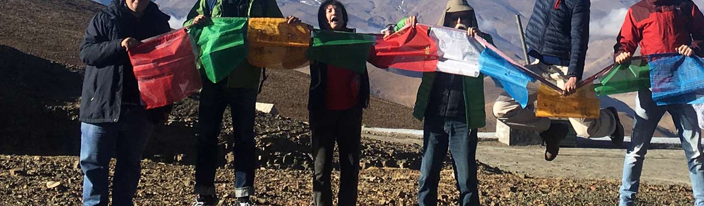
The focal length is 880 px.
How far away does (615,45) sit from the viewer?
283 inches

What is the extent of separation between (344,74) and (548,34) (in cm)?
161

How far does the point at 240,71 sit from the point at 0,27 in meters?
39.0

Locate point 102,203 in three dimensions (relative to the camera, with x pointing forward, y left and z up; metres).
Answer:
(6.66, 1.72, -0.70)

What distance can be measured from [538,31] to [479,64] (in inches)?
21.3

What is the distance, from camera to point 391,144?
1865 cm

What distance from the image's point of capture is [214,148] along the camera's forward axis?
21.9ft

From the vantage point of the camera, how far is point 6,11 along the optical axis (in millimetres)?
47597

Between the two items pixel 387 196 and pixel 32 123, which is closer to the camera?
pixel 387 196

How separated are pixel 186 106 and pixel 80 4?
4018cm

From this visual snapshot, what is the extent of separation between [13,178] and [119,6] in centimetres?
311

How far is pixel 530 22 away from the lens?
679 cm

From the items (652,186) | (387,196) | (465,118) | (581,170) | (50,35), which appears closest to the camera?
(465,118)

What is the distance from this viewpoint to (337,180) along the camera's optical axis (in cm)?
1065

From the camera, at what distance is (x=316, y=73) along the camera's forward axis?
21.2 ft

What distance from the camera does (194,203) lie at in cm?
684

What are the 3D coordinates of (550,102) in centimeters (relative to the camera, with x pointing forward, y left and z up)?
(684, -157, 0)

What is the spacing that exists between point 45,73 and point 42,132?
4.51 metres

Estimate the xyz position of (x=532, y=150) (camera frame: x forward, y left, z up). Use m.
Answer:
(21.38, -4.44, -1.19)

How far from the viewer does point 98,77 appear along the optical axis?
660cm

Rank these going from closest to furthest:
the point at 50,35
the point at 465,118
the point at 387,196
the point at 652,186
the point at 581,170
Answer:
the point at 465,118
the point at 387,196
the point at 652,186
the point at 581,170
the point at 50,35

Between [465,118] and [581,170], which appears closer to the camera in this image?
[465,118]
